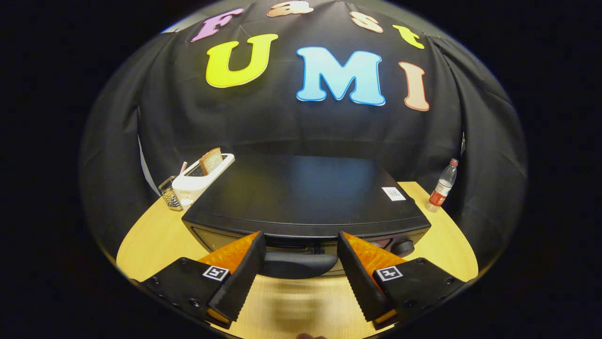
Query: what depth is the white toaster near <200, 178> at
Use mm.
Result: 282 millimetres
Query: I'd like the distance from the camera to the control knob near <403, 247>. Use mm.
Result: 140 millimetres
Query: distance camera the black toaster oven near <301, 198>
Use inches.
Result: 7.4 inches
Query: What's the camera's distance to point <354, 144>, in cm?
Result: 57.8 centimetres
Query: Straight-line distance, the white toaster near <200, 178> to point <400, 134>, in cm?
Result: 75.1 centimetres
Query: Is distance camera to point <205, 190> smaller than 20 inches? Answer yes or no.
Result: yes
